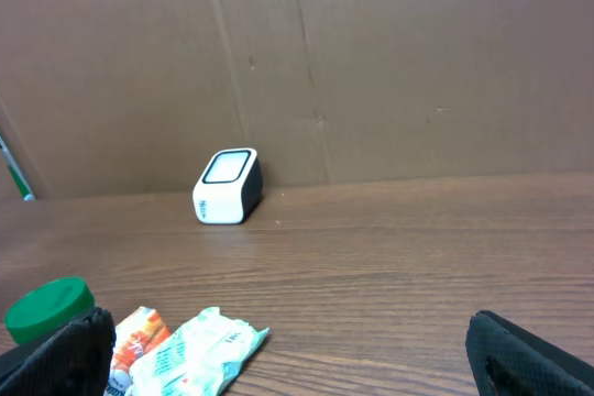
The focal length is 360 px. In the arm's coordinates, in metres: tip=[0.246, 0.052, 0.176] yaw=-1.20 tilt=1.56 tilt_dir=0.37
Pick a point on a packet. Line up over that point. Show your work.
Packet: at (189, 367)
Where the gripper would land: below the picture
Error right in the picture ≈ -0.122 m
Error up in the picture ≈ 0.135 m
Picture right, in the arm's axes = (cos(yaw), sin(yaw)) = (cos(-1.20), sin(-1.20)) = (0.362, -0.932)
Picture up, in the arm's axes = (-sin(yaw), cos(yaw)) = (0.932, 0.362)
Move = error right × picture right + error up × picture up = -0.122 × (0.362, -0.932) + 0.135 × (0.932, 0.362) = (0.082, 0.163) m
Target = tip + move = (0.246, 0.052) + (0.082, 0.163) = (0.328, 0.215) m
Length of the move = √(0.082² + 0.163²) = 0.182 m
Lined up already (within 0.02 m)? 0.182 ≥ 0.02, so no
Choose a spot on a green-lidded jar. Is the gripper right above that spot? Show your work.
Green-lidded jar: at (61, 300)
Where the gripper would land: below the picture
Error right in the picture ≈ -0.234 m
Error up in the picture ≈ 0.173 m
Picture right, in the arm's axes = (cos(yaw), sin(yaw)) = (cos(-1.20), sin(-1.20)) = (0.362, -0.932)
Picture up, in the arm's axes = (-sin(yaw), cos(yaw)) = (0.932, 0.362)
Move = error right × picture right + error up × picture up = -0.234 × (0.362, -0.932) + 0.173 × (0.932, 0.362) = (0.077, 0.281) m
Target = tip + move = (0.246, 0.052) + (0.077, 0.281) = (0.323, 0.333) m
Length of the move = √(0.077² + 0.281²) = 0.291 m
Lined up (within 0.02 m)? 0.291 ≥ 0.02, so no
